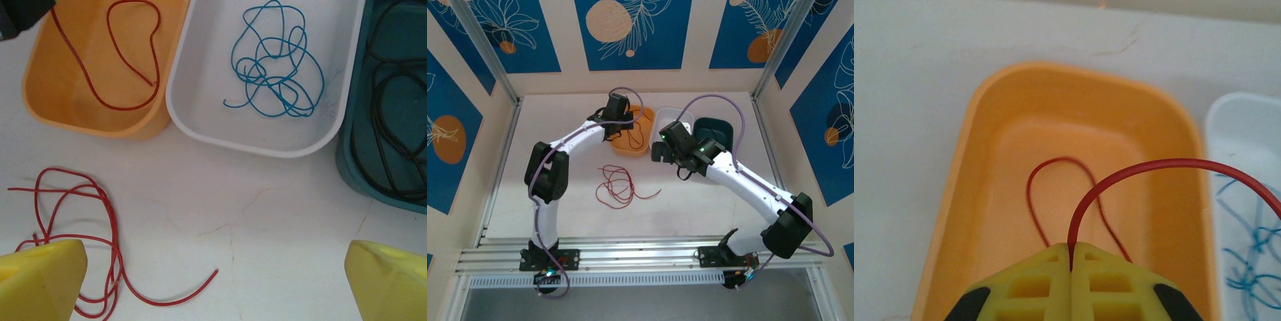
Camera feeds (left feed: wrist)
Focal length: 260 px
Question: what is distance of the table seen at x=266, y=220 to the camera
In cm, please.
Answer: roughly 28 cm

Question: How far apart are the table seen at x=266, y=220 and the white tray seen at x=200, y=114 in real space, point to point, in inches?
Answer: roughly 6 in

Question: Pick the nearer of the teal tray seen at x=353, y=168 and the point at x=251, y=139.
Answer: the teal tray seen at x=353, y=168

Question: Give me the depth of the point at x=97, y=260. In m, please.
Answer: roughly 0.30 m

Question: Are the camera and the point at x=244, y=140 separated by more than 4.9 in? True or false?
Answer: true

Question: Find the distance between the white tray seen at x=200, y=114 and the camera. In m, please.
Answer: roughly 0.31 m

